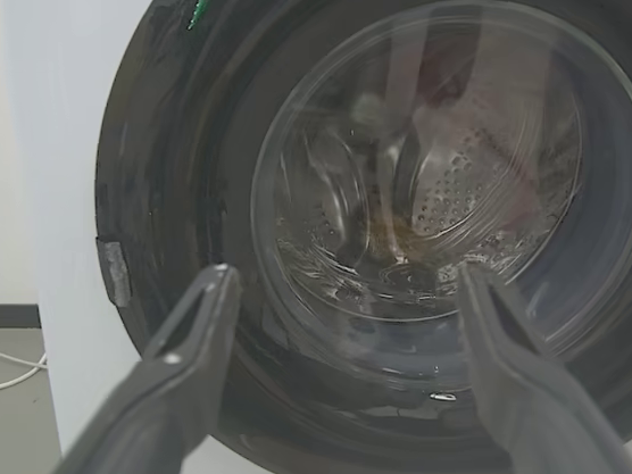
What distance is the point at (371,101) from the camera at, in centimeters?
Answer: The point at (371,101) sits about 41.2 centimeters away.
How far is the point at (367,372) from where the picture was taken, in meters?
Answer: 0.472 meters from the camera.
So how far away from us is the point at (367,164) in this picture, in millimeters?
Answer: About 441 millimeters.
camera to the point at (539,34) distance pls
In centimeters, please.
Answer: The camera is 36.5 centimeters from the point at (539,34).
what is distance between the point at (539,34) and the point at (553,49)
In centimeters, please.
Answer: Best guess: 1.8 centimeters.
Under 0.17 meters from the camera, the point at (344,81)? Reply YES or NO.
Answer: NO
